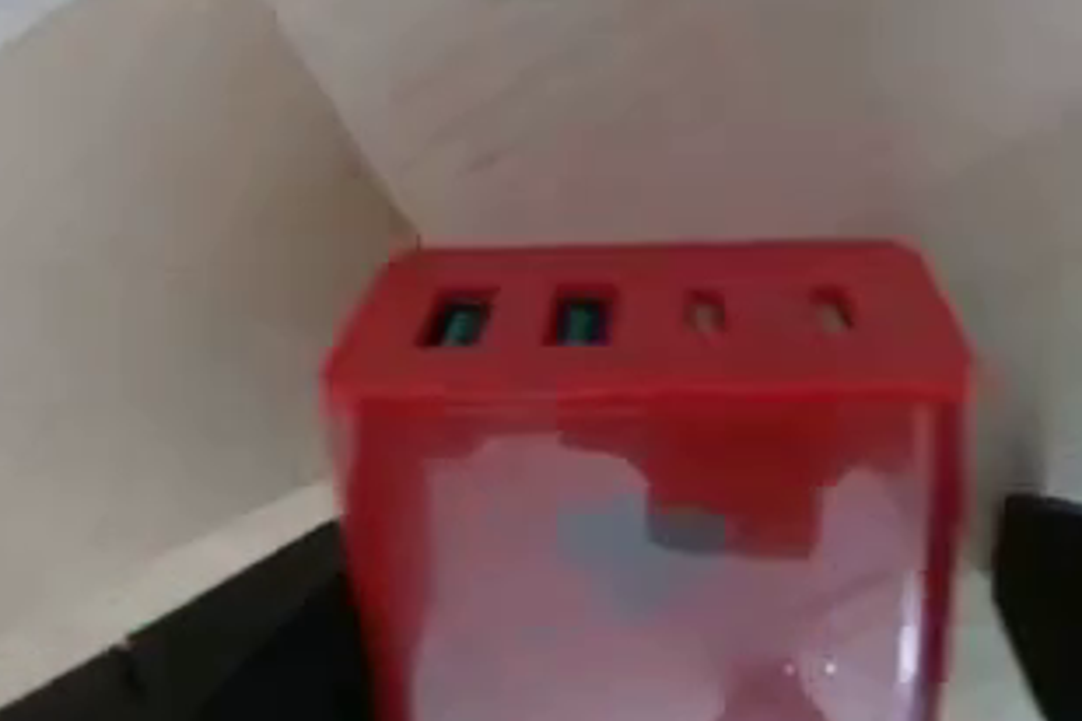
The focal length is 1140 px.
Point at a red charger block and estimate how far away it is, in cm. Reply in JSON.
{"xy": [646, 589], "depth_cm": 8.1}
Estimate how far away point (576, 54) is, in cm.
9.1
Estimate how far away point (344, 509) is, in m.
0.082
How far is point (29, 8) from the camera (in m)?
0.093
